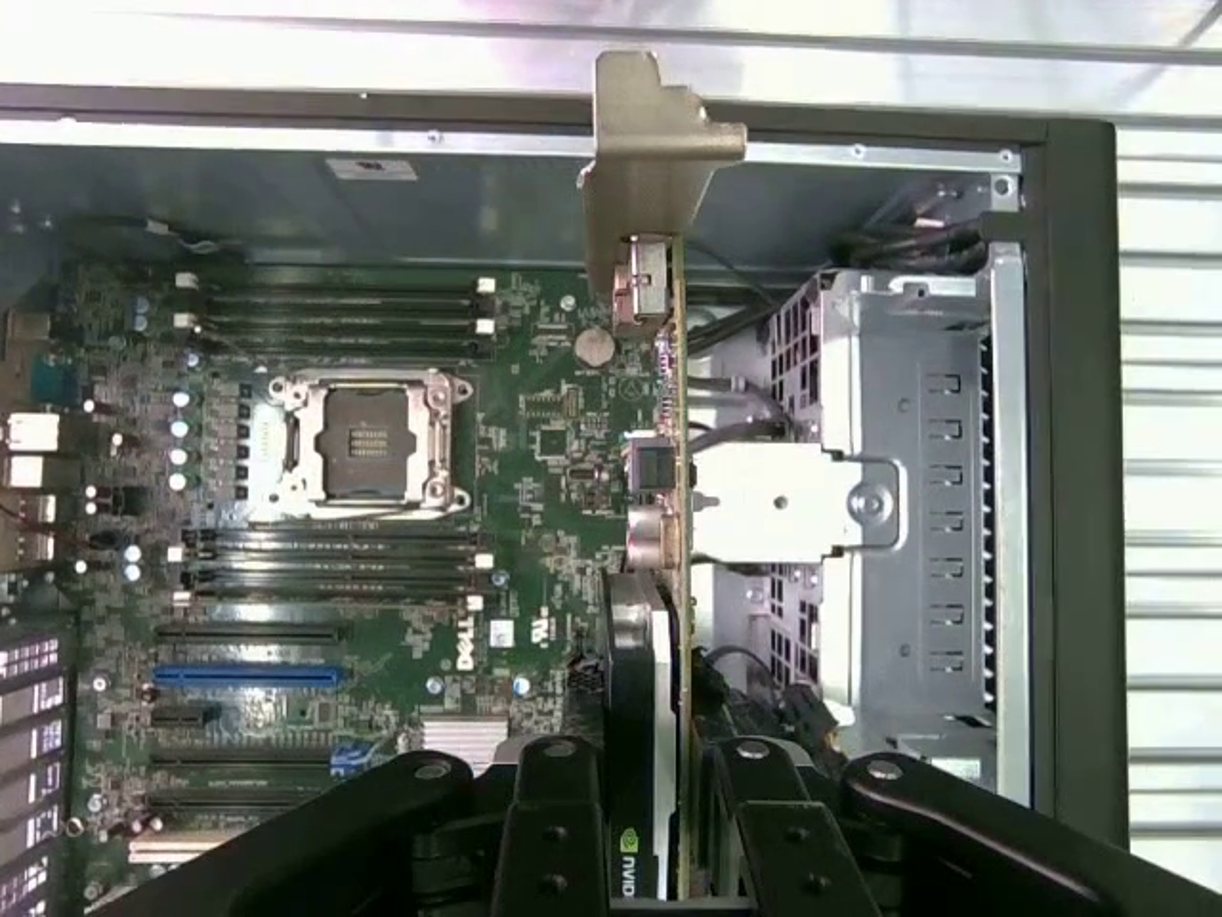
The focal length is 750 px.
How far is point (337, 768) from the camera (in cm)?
36.3
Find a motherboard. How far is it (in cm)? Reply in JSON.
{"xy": [340, 533], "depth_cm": 37.5}
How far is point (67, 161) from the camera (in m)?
0.253
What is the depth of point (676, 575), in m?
0.144
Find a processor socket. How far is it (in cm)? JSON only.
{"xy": [367, 434], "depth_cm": 37.8}
